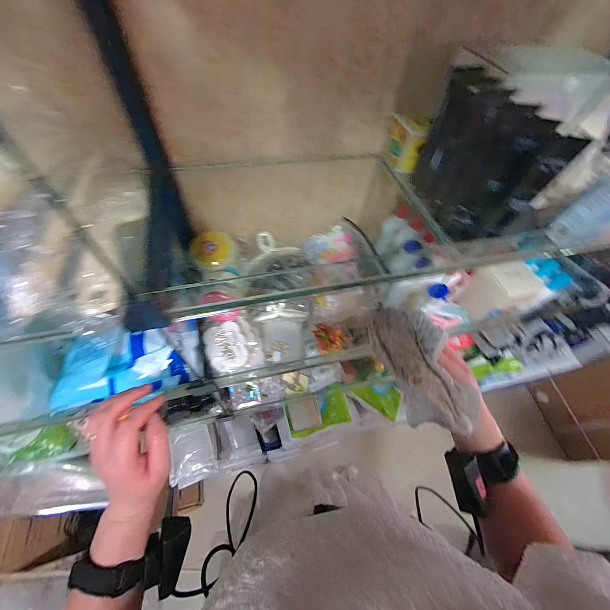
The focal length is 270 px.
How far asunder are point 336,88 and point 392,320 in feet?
1.055

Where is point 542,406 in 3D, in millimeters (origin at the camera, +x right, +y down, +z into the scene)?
(1286, 547, 1467)

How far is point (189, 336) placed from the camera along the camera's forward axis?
451 millimetres

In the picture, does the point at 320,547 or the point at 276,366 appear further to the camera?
the point at 276,366

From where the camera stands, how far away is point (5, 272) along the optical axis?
0.190m

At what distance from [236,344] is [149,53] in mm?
388

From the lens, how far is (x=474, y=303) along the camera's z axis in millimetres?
550

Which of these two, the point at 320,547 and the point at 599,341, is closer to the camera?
the point at 320,547

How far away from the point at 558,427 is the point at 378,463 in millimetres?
1041

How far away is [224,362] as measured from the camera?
1.526 ft

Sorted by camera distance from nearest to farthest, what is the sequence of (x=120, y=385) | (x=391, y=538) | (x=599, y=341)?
(x=391, y=538), (x=120, y=385), (x=599, y=341)

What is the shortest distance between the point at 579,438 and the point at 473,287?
1.497 meters

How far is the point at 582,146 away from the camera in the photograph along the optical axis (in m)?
0.232

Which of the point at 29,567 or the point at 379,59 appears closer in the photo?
the point at 379,59

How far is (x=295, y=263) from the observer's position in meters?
0.521

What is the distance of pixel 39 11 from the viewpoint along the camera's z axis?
25.3cm

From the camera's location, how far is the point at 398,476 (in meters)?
1.147

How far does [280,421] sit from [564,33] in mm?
1004

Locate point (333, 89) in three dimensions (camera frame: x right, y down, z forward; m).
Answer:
(0.039, -0.293, 0.368)

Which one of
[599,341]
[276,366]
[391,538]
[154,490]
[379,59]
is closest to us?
[391,538]

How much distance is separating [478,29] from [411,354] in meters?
0.426

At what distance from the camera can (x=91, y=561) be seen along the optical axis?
26.9 centimetres

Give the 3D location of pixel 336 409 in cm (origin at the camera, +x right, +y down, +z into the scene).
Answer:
(9.9, 32.9, 85.1)
